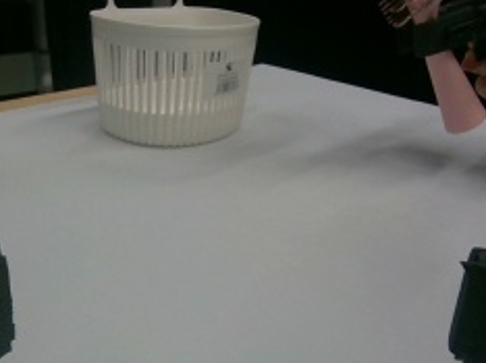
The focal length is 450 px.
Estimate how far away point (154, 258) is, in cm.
26.5
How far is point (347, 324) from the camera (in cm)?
22.8
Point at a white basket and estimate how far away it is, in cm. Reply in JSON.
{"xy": [173, 52], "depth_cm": 35.7}
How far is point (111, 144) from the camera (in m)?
0.411
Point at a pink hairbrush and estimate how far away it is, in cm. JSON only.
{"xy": [464, 121], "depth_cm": 35.7}
